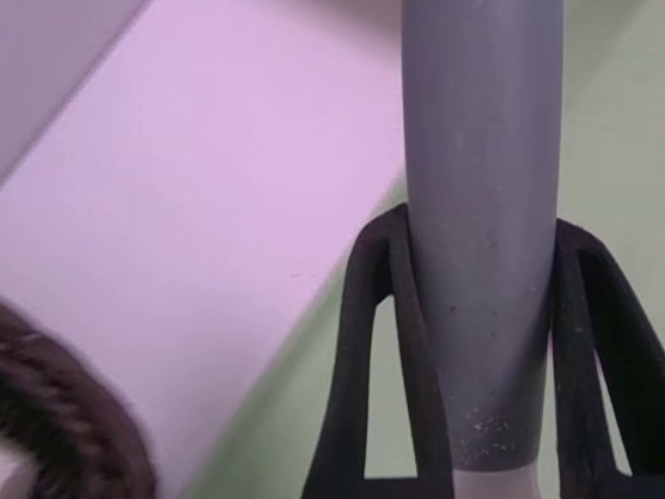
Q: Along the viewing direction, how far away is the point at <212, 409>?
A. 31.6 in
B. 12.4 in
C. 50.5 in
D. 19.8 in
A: B
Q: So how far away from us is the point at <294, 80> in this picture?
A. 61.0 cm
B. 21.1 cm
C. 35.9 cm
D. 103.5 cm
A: C
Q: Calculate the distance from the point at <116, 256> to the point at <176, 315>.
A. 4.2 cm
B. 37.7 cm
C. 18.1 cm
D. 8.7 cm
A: A
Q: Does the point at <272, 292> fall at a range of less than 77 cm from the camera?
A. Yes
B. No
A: A
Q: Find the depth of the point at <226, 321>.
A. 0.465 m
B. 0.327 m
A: B
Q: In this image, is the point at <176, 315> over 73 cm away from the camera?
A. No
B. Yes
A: A
